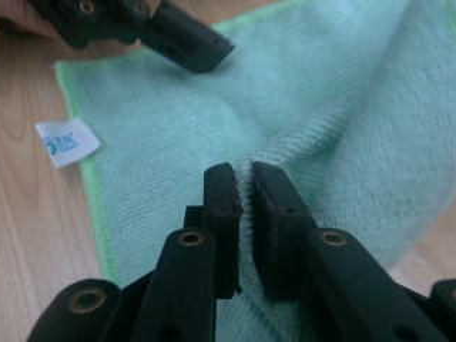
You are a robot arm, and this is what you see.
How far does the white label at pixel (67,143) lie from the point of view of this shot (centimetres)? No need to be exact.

15

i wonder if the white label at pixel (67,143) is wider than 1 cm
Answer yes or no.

yes

